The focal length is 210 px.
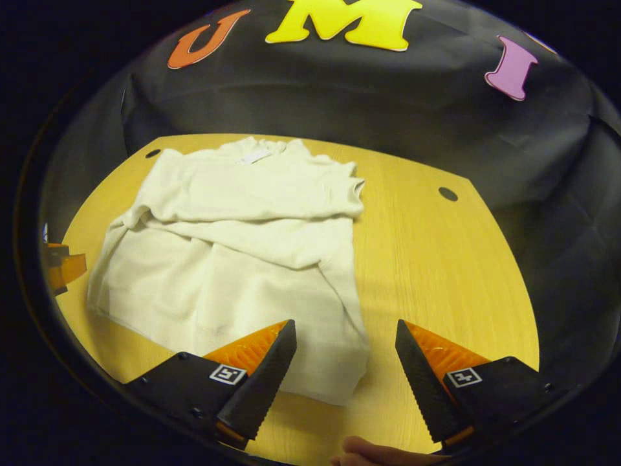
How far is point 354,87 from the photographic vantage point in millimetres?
431

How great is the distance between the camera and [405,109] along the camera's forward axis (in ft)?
1.468

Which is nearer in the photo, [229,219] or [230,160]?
[229,219]

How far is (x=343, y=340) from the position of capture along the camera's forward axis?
17.9 cm

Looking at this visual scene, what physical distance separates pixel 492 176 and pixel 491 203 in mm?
143

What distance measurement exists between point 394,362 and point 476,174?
70.6cm

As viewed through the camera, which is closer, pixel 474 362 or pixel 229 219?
pixel 474 362

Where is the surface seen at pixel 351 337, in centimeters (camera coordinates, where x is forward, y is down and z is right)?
(18.2, 11.8, 3.7)

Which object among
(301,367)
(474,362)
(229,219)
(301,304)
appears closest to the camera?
(474,362)

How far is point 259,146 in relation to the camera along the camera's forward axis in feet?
1.580

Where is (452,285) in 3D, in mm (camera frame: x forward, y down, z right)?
(259, 93, 215)

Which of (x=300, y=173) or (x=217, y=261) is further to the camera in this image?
(x=300, y=173)

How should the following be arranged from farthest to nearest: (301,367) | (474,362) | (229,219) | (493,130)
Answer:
(493,130), (229,219), (301,367), (474,362)

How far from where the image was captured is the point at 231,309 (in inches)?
7.41

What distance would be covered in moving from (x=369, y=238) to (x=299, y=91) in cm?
50.5

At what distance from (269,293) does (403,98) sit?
23.88 inches

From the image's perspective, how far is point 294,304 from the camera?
0.200 m

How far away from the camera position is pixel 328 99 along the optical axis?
18.69 inches

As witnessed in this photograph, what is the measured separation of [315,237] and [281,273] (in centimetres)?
7.2

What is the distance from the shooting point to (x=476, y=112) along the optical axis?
0.366 meters

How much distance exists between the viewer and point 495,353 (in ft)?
0.549

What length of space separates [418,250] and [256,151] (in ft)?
1.416

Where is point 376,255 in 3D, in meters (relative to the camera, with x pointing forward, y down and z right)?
(0.290, 0.038, 0.095)
